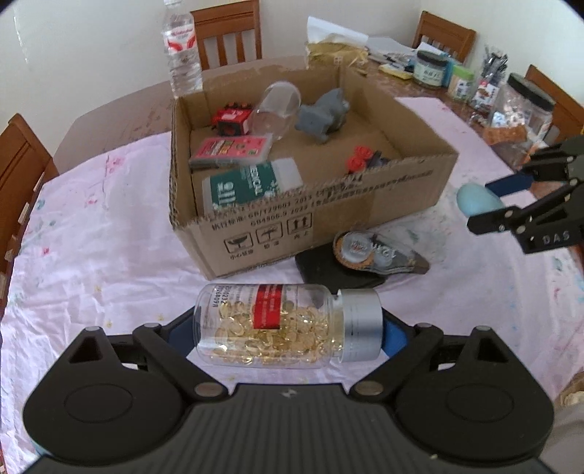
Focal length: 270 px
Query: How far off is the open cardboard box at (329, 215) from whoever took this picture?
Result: Its depth is about 208mm.
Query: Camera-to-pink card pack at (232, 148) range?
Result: About 286mm from the camera.
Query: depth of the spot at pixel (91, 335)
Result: Roughly 74mm.
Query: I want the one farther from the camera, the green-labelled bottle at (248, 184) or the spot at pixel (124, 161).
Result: The spot at pixel (124, 161) is further away.
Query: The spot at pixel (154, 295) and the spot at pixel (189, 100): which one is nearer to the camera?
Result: The spot at pixel (154, 295).
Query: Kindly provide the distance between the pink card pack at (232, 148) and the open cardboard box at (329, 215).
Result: They're about 149mm apart.
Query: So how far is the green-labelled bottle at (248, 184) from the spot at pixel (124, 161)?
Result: It's about 247mm.
